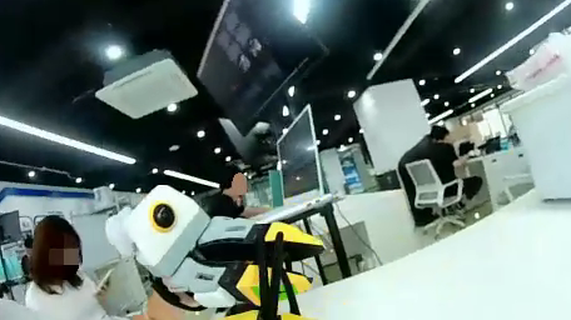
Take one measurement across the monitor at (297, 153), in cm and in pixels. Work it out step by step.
Real size ≈ 23.2 cm
Edges: (293, 121), (304, 194)
Size in pixels = sqrt((304 - 293)^2 + (194 - 121)^2) = 74 px
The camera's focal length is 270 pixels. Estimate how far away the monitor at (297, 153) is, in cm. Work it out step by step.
Depth = focal length * real size / size in pixels = 270 * 23.2 / 74 = 84.6 cm
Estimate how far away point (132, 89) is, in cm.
242.8
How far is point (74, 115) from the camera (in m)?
2.87
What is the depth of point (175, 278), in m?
0.22
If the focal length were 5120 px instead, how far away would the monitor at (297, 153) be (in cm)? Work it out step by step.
Depth = focal length * real size / size in pixels = 5120 * 23.2 / 74 = 1605.2 cm
